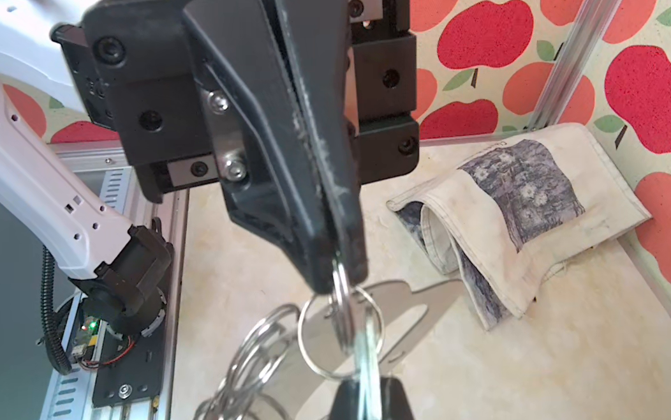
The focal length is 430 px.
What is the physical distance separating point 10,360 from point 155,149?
1.885 ft

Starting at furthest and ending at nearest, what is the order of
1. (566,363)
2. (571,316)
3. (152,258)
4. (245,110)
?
(571,316) → (566,363) → (152,258) → (245,110)

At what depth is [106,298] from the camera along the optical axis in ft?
1.566

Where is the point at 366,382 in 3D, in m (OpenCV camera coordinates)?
(0.007, 0.031, 0.089)

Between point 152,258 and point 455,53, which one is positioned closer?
point 152,258

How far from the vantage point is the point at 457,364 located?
0.580 meters

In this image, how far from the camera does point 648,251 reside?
69.5 cm

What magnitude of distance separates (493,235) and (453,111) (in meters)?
0.336

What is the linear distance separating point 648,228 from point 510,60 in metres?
0.361

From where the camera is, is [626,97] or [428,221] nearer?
[428,221]

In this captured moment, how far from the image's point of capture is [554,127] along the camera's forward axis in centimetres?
73.3

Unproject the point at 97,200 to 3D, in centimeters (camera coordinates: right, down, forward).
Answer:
(-24.3, -1.3, 46.1)

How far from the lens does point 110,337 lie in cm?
56.2

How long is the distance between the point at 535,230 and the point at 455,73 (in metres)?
0.307

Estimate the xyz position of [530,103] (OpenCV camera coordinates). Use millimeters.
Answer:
(416, -212, 866)

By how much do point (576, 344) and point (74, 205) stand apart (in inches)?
25.21

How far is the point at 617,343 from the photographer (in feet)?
1.991

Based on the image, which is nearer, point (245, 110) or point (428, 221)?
point (245, 110)

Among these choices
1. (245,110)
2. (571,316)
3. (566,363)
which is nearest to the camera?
(245,110)

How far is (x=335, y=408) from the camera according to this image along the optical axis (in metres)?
0.089

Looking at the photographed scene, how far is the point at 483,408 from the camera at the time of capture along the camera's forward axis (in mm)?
549

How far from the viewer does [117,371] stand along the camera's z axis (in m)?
0.550

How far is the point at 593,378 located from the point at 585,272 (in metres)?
0.160
